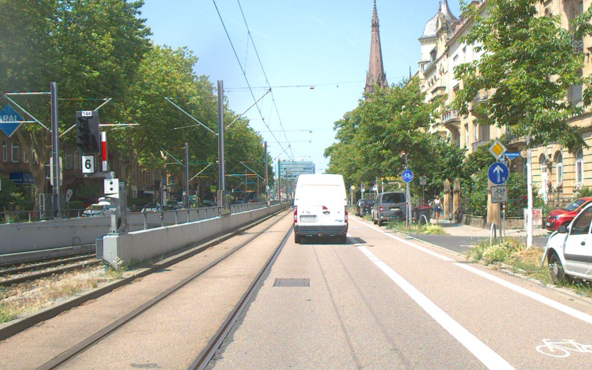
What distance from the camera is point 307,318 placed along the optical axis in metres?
8.60

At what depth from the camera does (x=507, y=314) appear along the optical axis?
29.0ft

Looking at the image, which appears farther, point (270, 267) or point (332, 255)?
point (332, 255)

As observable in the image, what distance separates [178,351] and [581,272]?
7354 millimetres

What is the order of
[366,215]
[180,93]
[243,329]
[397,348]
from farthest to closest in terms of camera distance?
[180,93]
[366,215]
[243,329]
[397,348]

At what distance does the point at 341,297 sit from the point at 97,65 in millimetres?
38130

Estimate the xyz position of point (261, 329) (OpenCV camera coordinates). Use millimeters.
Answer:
(-425, 1684, 7950)

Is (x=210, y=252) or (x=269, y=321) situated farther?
(x=210, y=252)

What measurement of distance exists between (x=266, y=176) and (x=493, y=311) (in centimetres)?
5723

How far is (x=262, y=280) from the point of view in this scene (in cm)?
1288

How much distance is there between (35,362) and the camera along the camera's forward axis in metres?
6.39

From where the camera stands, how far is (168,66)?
73.2 meters

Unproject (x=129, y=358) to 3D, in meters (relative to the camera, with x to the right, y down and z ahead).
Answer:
(-1.62, 1.61, 6.41)

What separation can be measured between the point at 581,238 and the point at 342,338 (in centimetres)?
562

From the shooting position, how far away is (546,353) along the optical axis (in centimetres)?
652

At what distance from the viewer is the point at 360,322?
27.2 ft

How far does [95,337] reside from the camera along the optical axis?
7.51 meters

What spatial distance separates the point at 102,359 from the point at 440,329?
395cm

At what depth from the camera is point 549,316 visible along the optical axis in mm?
8604

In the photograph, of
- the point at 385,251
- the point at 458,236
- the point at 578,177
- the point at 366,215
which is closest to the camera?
the point at 385,251

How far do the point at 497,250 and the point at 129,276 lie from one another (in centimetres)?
876

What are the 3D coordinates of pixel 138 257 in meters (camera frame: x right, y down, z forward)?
(-3.65, 1.60, 15.34)

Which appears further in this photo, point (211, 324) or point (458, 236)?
point (458, 236)
